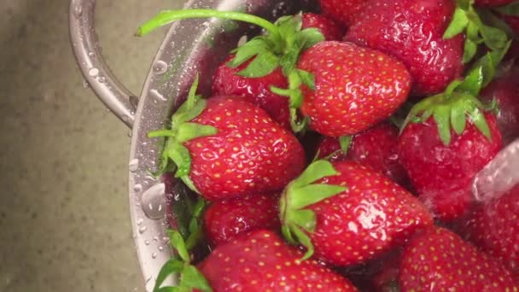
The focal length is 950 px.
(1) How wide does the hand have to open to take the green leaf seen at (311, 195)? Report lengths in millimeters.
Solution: about 6 millimetres
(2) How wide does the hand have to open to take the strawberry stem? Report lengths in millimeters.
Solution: about 2 millimetres
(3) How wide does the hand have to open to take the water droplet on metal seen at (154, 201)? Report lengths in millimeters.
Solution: about 8 millimetres
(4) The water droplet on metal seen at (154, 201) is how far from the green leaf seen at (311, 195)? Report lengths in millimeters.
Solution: about 60 millimetres
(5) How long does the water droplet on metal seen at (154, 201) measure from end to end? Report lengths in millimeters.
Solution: about 11 millimetres
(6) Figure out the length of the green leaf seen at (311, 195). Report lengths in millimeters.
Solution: about 17 millimetres
